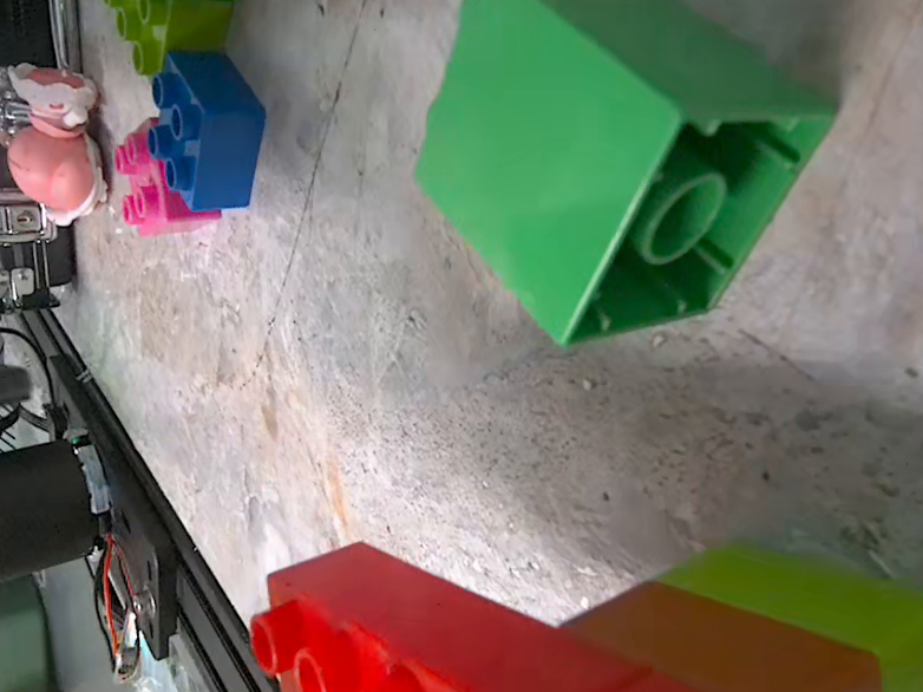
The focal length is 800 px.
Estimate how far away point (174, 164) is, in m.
0.229
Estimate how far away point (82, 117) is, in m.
0.348
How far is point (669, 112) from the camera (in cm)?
8.4
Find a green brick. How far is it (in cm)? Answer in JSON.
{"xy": [623, 139], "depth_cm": 8.9}
